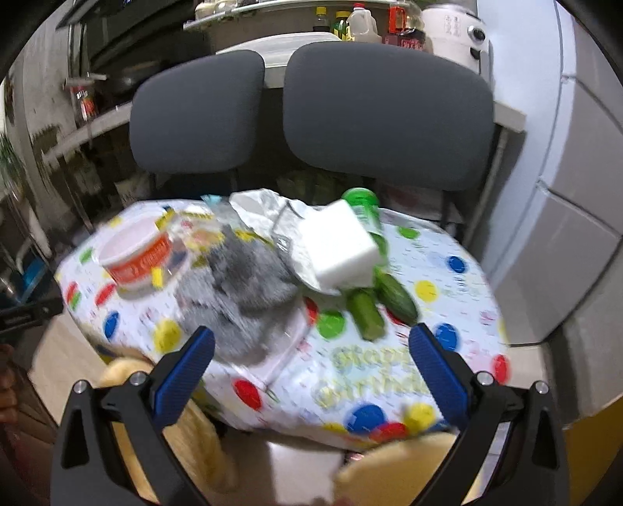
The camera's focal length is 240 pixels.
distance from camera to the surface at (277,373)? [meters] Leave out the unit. 0.227
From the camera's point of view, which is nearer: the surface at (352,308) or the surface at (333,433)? surface at (333,433)
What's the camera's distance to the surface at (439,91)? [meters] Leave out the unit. 0.292
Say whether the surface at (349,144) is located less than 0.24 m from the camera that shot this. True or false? false
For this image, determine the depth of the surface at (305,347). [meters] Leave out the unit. 0.250
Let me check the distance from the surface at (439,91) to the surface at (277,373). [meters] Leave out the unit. 0.490
